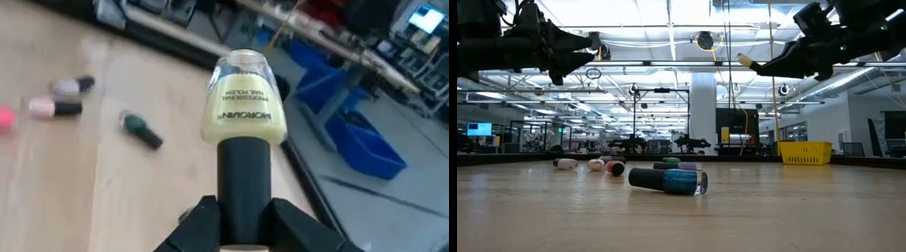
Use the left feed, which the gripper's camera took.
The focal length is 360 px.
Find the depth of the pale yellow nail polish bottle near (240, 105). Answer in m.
Estimated at 0.109 meters.

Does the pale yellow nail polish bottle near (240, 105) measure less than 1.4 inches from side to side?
Yes.

